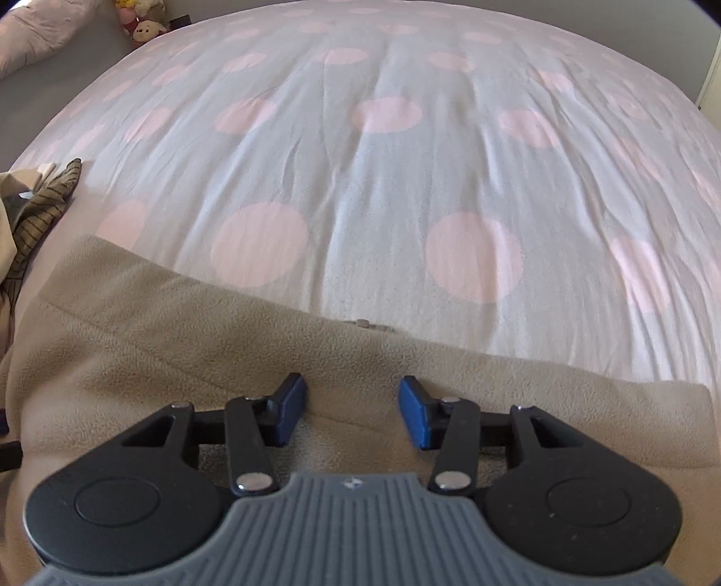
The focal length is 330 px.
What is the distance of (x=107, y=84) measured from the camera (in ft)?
1.673

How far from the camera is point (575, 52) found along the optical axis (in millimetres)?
438

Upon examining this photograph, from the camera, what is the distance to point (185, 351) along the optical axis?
5.07 inches

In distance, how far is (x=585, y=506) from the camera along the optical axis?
41 millimetres

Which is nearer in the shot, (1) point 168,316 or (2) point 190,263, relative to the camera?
(1) point 168,316

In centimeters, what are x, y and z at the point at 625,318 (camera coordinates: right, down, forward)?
(18.8, 1.1, 17.9)

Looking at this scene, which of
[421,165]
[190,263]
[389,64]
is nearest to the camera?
[190,263]

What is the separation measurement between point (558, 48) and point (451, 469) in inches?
30.46

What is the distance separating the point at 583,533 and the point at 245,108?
41.0 cm

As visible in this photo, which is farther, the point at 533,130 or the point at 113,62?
the point at 113,62

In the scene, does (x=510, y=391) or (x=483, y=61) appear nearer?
(x=510, y=391)

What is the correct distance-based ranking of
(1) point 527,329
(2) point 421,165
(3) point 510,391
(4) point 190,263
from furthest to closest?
(2) point 421,165 > (4) point 190,263 > (1) point 527,329 > (3) point 510,391

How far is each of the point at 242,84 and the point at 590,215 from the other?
41.9cm

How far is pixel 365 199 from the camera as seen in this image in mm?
237

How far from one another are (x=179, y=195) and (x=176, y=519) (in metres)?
0.281

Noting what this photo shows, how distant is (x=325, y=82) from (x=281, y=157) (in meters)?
0.149

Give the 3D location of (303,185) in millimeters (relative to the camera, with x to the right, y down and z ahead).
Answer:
(-40, -91, 248)

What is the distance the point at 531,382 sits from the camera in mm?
126

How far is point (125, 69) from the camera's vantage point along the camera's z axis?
1.790ft

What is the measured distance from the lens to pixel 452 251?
0.693 feet

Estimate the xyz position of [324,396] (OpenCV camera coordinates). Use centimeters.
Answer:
(-1.2, 3.5, 12.6)

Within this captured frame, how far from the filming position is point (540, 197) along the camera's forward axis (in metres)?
0.230

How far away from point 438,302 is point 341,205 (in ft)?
0.328
